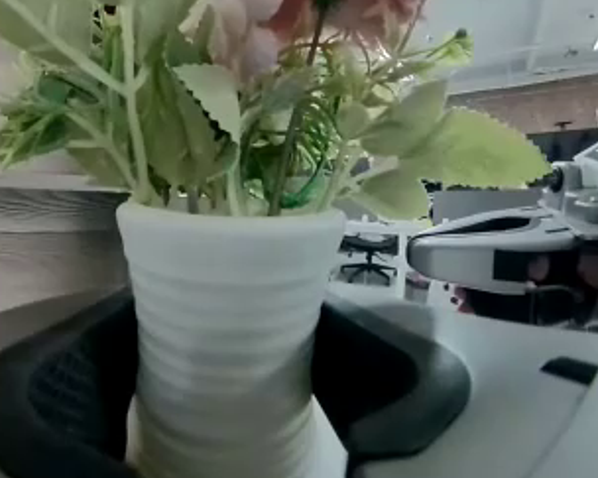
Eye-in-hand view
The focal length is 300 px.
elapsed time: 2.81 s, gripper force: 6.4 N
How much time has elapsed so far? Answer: The elapsed time is 2.81 s.
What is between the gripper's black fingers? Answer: A white ribbed vase
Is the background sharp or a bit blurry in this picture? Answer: A bit blurry
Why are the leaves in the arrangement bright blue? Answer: The leaves aren't blue; they are green.
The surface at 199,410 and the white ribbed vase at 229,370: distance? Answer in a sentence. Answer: A straight line from the surface at 199,410 to the white ribbed vase at 229,370 would be 1.8 cm long.
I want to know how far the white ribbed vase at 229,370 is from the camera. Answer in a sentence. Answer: From the viewpoint of this photo, the white ribbed vase at 229,370 is 7.5 cm away.
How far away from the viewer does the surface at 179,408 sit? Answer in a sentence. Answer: Relative to the camera, the surface at 179,408 sits at a depth of 8.0 cm.
